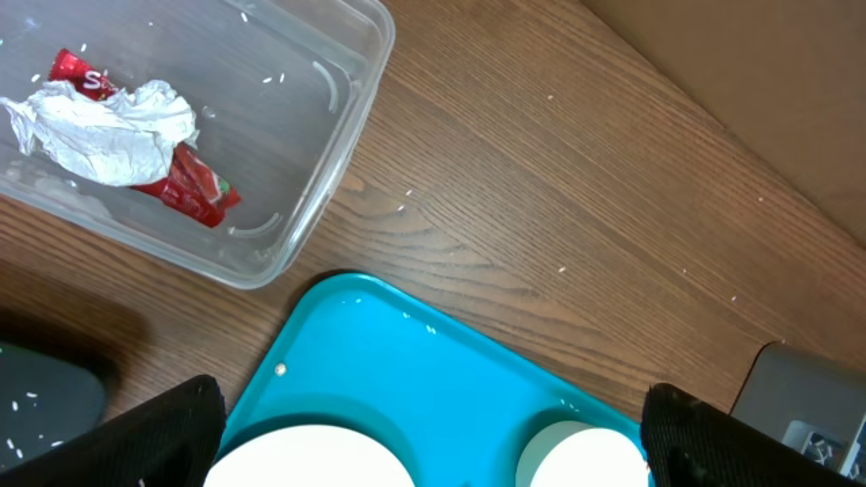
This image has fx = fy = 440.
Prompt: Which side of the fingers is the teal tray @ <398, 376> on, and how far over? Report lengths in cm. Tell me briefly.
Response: Roughly 3.0 cm left for the teal tray.

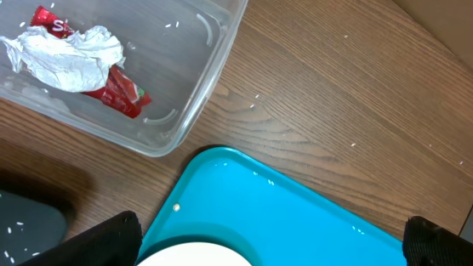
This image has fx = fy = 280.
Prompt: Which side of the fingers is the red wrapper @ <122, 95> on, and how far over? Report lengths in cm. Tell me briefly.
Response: Roughly 16.4 cm left for the red wrapper @ <122, 95>.

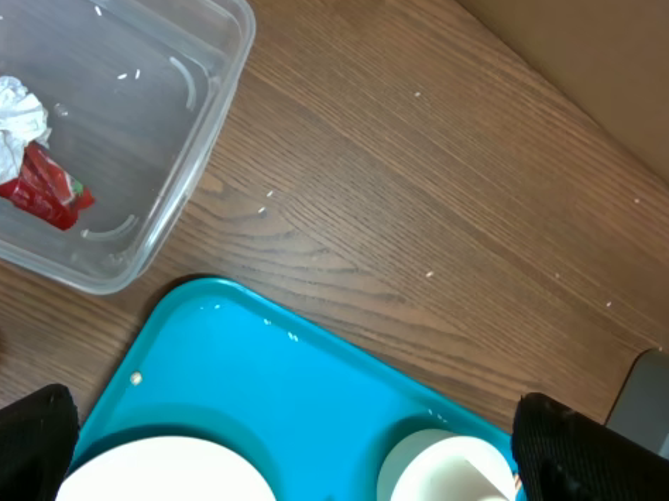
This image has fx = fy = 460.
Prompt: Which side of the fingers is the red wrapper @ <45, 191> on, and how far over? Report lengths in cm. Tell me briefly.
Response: Roughly 16.3 cm left for the red wrapper @ <45, 191>.

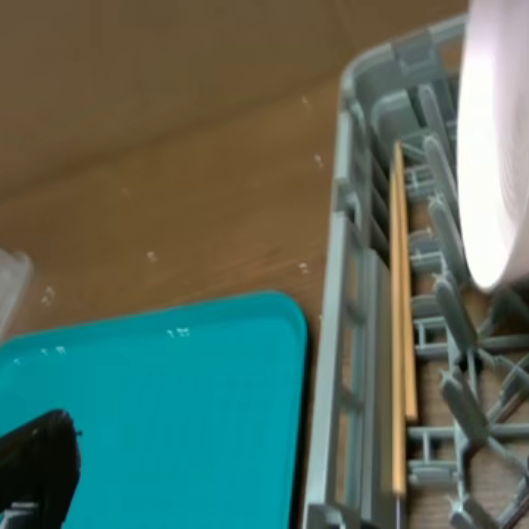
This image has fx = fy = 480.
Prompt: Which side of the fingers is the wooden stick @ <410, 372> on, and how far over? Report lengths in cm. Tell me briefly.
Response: Roughly 6.5 cm right for the wooden stick @ <410, 372>.

